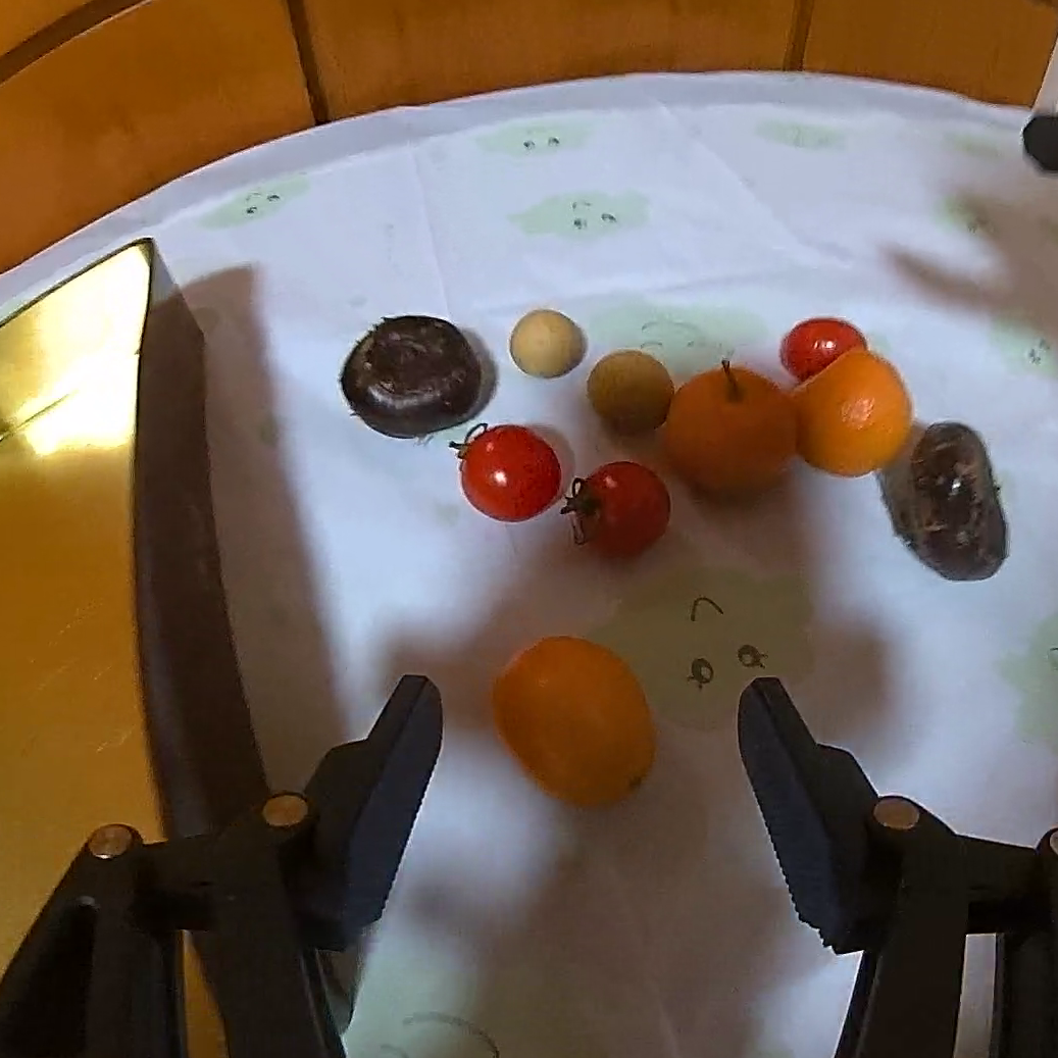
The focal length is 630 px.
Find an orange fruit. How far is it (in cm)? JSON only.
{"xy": [567, 705], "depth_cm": 13.0}
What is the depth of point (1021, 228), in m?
0.31
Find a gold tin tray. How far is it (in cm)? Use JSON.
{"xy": [91, 714], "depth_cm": 14.5}
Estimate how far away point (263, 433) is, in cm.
20.1
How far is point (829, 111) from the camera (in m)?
0.38
